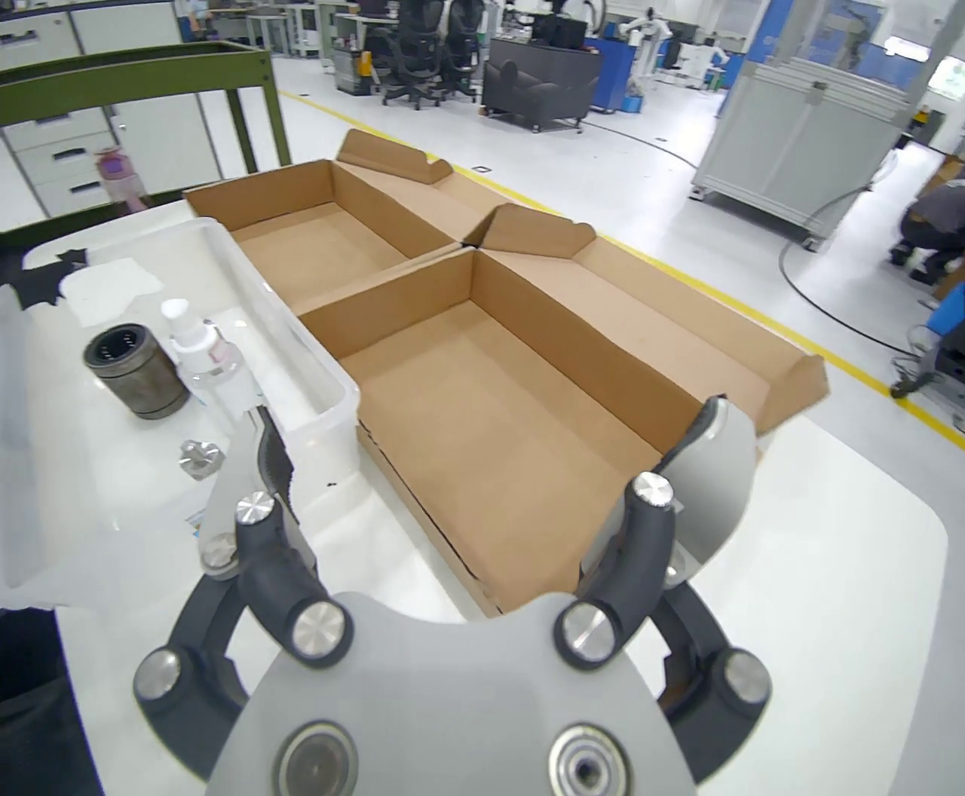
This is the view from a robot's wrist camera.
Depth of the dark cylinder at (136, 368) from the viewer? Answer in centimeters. 27.5
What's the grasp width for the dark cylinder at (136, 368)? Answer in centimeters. 5.1
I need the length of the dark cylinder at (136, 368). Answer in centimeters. 8.5
